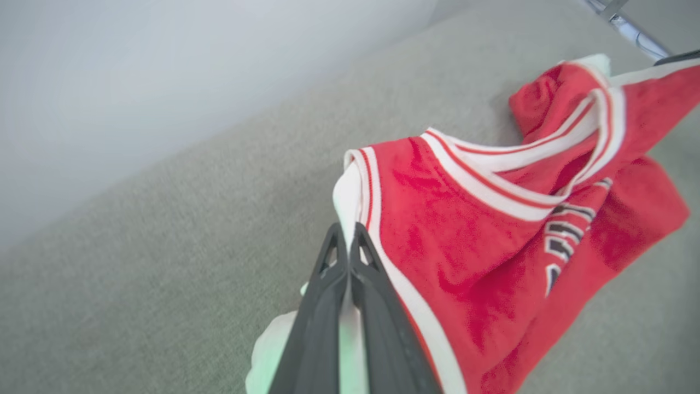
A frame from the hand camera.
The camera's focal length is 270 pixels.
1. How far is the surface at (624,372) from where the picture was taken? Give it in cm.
18.1 cm.
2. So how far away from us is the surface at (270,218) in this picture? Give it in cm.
19.2 cm.
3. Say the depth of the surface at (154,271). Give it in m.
0.165 m.
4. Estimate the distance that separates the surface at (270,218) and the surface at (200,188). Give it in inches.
2.2 in.
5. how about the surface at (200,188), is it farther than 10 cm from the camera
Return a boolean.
True
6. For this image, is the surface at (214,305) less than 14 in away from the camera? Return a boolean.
True
